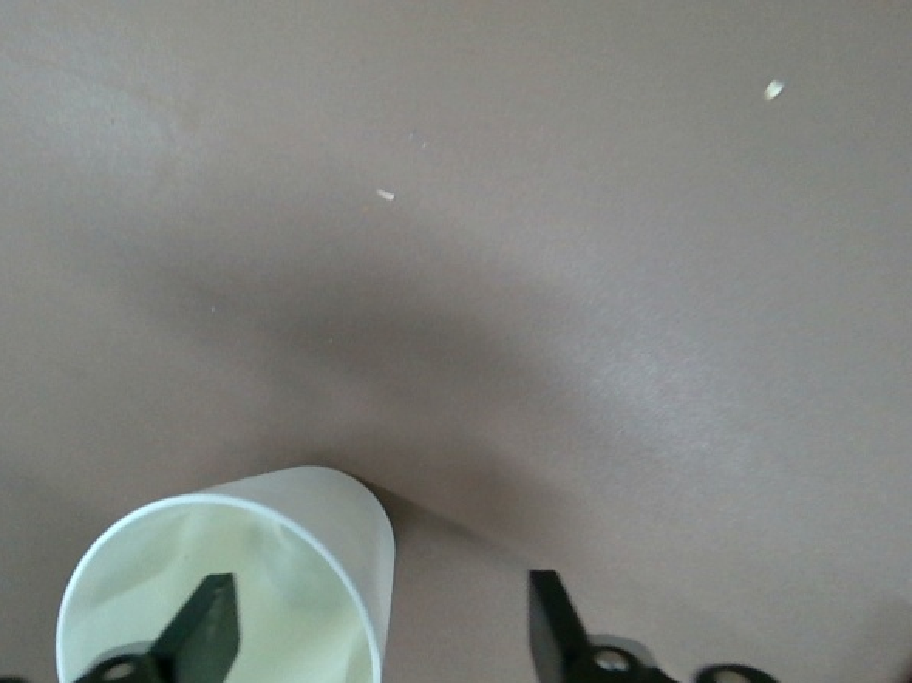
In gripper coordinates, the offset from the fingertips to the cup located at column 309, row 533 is 1.3 centimeters left, 3.0 centimeters up and 3.4 centimeters back.
